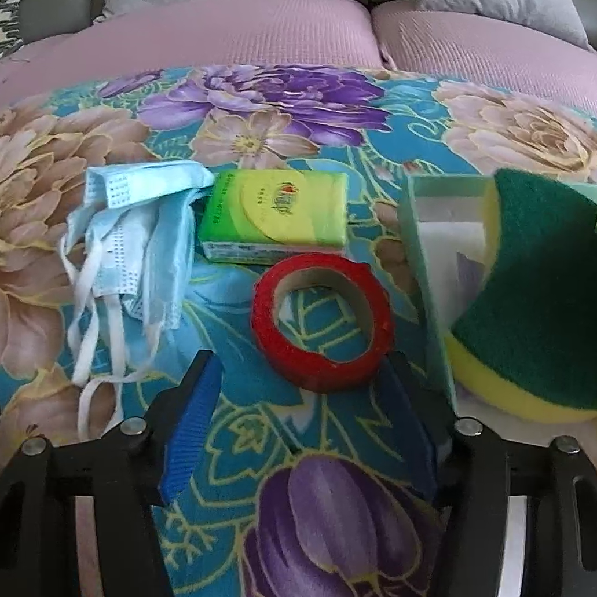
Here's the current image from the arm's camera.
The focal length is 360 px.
[request] Do you know how wide the tape roll at (311, 371) is? Report lengths in m. A rough figure will do. Tell me briefly.
[reply] Somewhere near 0.05 m.
[request] Tell me the distance from the viewpoint to the green tissue pack at (263, 217). Report lengths in m. A rough figure will do. Tell me briefly.
[reply] Looks like 0.15 m.
[request] Checking: how far is the tape roll at (311, 371) from my camera right now? Report lengths in m. A rough figure will do. Tell me briefly.
[reply] Estimated at 0.12 m.
